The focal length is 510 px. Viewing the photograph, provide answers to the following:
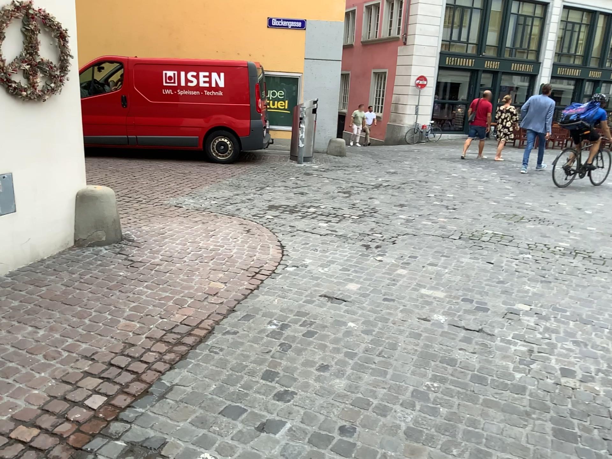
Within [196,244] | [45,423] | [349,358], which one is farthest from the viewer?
[196,244]

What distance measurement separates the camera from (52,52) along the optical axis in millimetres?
3881

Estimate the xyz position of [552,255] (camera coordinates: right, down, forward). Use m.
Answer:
(2.37, 0.25, 4.79)

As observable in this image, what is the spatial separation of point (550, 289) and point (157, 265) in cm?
311

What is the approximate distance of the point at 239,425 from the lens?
226cm

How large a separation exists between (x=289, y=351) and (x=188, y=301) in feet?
3.18

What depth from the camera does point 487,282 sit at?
13.3 feet

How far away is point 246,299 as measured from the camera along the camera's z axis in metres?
3.65

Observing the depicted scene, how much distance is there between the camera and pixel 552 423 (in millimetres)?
2334

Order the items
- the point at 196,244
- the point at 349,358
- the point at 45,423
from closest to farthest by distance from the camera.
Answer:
the point at 45,423 → the point at 349,358 → the point at 196,244

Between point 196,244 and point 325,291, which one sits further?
point 196,244

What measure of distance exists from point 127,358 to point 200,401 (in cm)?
59

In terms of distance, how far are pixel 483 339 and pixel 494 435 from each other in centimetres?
93

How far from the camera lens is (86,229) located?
4.37 metres

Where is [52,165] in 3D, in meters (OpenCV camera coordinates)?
(-1.98, -0.52, 4.04)

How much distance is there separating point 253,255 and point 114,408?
90.4 inches

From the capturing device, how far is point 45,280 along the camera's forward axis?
12.1 ft

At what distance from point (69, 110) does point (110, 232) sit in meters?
1.07

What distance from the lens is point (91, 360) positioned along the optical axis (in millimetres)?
2730

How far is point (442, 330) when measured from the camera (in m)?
3.20

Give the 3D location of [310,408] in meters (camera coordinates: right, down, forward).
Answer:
(0.05, 0.84, 2.39)

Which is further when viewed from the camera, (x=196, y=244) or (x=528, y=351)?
(x=196, y=244)

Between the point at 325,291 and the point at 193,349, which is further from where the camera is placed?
the point at 325,291
